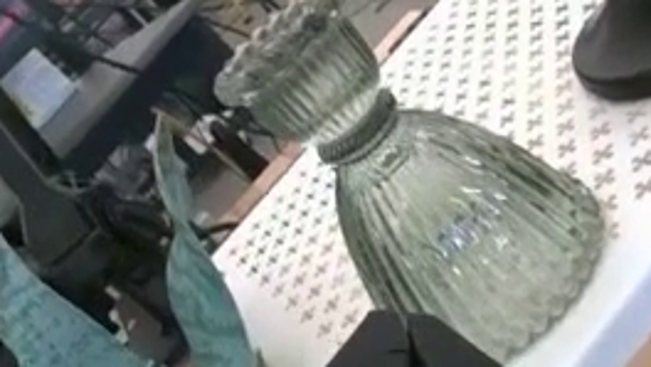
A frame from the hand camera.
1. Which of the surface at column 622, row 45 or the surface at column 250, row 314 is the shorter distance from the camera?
the surface at column 622, row 45
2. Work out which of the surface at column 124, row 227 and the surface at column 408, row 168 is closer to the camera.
the surface at column 408, row 168
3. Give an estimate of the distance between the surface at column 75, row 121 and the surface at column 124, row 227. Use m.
approximately 0.508 m
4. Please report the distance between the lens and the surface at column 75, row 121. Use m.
approximately 1.157 m
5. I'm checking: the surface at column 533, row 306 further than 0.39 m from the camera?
no
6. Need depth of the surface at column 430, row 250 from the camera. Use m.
approximately 0.200 m
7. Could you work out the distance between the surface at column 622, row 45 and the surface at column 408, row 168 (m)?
approximately 0.083 m
